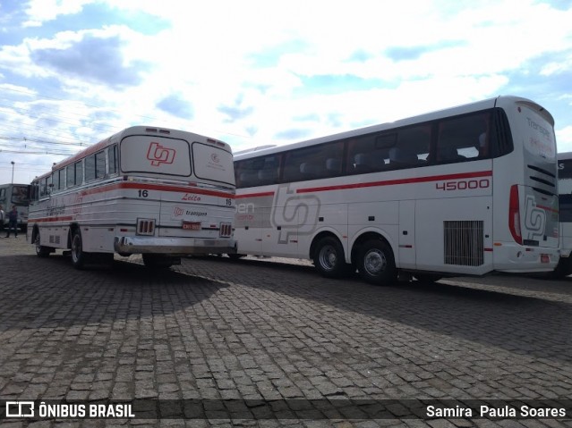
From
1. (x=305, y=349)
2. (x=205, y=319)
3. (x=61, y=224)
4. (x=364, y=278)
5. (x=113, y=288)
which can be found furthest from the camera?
(x=61, y=224)

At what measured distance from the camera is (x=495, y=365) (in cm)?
452

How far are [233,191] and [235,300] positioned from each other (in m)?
3.79

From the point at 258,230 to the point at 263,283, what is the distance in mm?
4178

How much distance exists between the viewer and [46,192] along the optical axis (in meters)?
14.5

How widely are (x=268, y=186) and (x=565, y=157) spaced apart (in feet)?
28.0

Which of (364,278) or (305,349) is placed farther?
(364,278)

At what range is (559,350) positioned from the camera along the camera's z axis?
5.16 meters

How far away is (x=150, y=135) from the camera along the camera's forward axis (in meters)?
9.37

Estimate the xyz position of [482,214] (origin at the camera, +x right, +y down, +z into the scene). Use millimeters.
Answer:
(3518, 0, 8238)

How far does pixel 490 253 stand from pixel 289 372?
17.6ft

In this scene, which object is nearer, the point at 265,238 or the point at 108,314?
the point at 108,314

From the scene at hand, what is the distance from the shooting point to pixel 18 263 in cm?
1258

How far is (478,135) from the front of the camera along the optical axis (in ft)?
27.6

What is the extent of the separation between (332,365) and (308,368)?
0.25 m

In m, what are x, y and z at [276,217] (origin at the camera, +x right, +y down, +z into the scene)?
(-0.28, 0.10, 13.15)

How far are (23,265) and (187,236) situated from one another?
5.40 meters

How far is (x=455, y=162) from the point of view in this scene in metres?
8.75

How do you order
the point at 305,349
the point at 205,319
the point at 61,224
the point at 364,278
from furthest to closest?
the point at 61,224 > the point at 364,278 > the point at 205,319 > the point at 305,349

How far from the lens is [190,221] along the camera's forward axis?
969 centimetres

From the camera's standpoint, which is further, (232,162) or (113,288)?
(232,162)

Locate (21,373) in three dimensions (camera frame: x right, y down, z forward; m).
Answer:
(-2.21, 1.34, 3.83)

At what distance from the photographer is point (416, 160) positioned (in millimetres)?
9417
